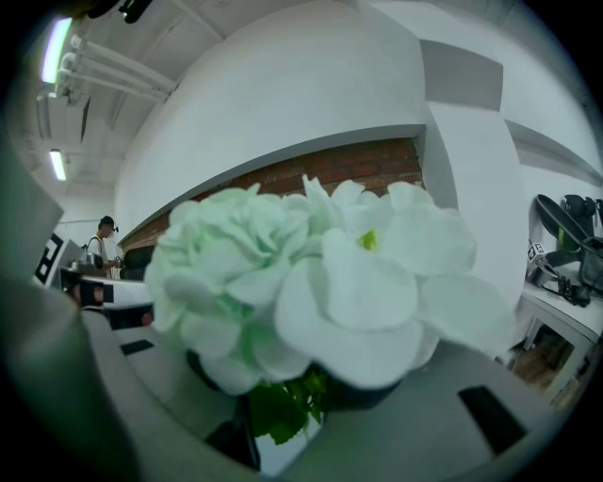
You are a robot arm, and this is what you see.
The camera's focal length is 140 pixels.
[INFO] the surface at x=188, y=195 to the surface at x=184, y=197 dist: 44 millimetres
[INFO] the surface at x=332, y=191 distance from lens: 578 millimetres
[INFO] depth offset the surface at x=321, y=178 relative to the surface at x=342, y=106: 186 millimetres
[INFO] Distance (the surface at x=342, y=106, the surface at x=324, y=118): 81 millimetres
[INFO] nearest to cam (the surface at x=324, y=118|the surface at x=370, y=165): the surface at x=324, y=118
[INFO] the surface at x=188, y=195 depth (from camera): 754 millimetres
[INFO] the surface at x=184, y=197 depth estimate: 757 millimetres
